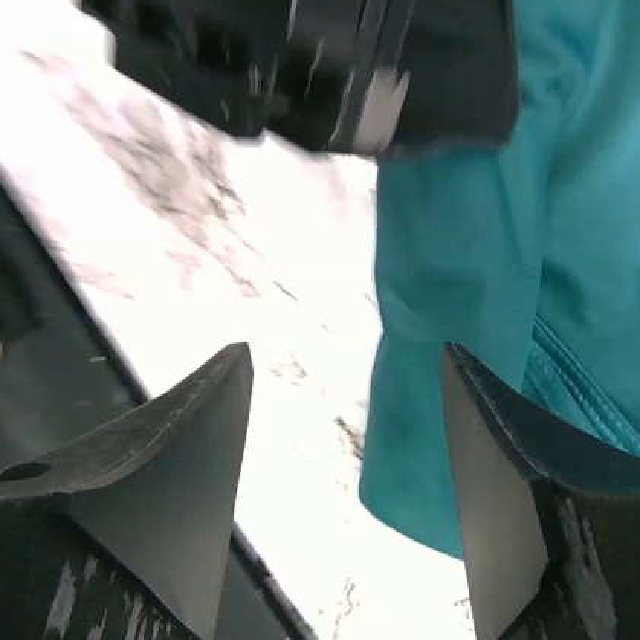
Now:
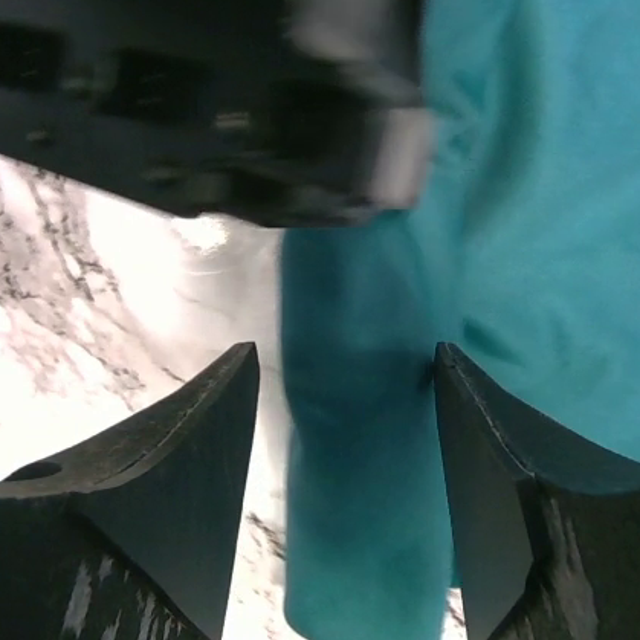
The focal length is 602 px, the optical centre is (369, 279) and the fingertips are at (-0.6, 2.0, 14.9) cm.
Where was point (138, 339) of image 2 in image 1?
[259, 256]
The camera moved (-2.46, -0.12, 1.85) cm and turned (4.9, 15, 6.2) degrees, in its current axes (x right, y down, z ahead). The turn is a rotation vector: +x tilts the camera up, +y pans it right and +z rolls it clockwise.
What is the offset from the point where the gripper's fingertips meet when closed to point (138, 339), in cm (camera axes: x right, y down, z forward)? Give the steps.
Match in image 1: (259, 256)
Lens distortion: small
Corrected for the turn = (259, 256) rotated by (-4.9, -15, -6.2) degrees = (85, 330)
Parallax in x = 85 − 138 = -53 px
Pixels from centre = 85 − 369 = -284 px
Depth = (focal length × move right − pixels from centre × move ahead) ÷ parallax = (602 × (-2.46) − (-284) × 1.85) ÷ (-53) = (-1480.92 − (-525.4)) ÷ (-53) = -955.52 ÷ (-53) = 18.0 cm
Right of the camera = (x − centre x) × depth ÷ focal length = (138 − 369) × 18.0 ÷ 602 = -6.9 cm
Down from the camera = (y − centre y) × depth ÷ focal length = (339 − 279) × 18.0 ÷ 602 = 1.8 cm
Offset = (right, down, depth) − fingertips = (-6.9, 1.8, 18.0) − (-0.6, 2.0, 14.9) = (-6.3, -0.2, 3.1) cm
Is that point where the fingertips would close? no
